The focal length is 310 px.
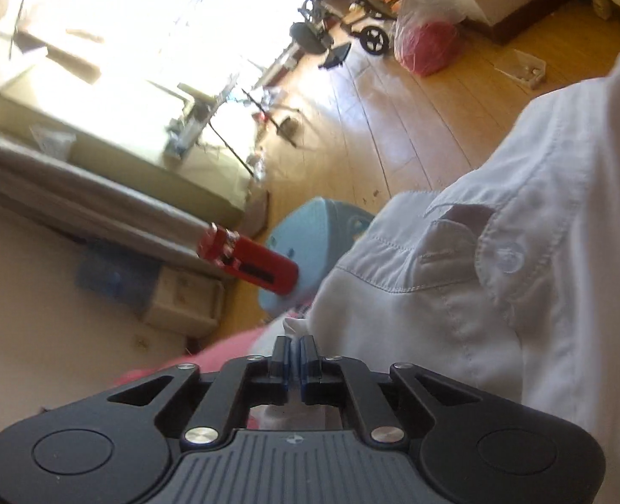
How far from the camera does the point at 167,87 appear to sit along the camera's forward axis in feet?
5.863

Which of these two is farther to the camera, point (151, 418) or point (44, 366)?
point (44, 366)

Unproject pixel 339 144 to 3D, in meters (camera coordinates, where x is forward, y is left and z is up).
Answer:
(1.287, -0.126, 0.450)

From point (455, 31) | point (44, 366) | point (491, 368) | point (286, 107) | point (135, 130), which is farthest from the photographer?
point (286, 107)

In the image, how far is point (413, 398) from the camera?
0.069 metres

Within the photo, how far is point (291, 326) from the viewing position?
167 mm

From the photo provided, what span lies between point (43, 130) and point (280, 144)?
4.568ft

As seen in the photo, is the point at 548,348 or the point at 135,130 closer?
the point at 548,348

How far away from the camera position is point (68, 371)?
3.530 ft

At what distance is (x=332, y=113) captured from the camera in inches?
57.99

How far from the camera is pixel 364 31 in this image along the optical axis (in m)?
1.230

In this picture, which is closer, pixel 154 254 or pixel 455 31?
pixel 455 31

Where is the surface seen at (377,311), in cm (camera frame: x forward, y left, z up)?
(14.9, -3.3, -2.8)

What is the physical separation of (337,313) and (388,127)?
1.055 meters

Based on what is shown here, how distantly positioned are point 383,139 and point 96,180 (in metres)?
1.188

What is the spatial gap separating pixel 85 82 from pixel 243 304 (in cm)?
166.6

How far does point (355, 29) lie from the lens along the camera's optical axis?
4.146ft

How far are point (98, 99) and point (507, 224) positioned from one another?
6.683 feet

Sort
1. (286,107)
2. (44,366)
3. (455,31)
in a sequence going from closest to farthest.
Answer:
(455,31) → (44,366) → (286,107)

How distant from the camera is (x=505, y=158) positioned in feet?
0.421

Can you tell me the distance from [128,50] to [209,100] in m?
1.110

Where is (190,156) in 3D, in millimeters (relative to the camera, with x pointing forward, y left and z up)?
(1692, 682, 558)

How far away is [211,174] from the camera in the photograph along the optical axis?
174.9 centimetres
